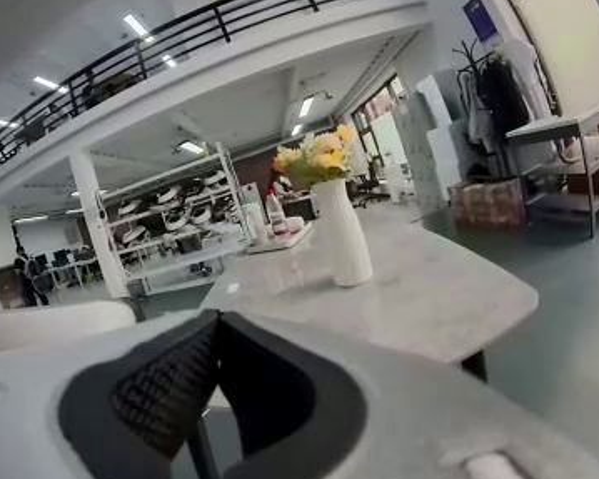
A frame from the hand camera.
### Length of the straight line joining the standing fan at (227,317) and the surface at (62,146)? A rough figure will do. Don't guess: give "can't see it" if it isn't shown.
can't see it

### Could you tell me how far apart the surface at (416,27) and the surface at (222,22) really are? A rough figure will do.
9 feet.

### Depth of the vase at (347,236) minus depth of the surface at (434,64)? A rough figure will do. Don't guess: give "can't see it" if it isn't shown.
-9 feet.

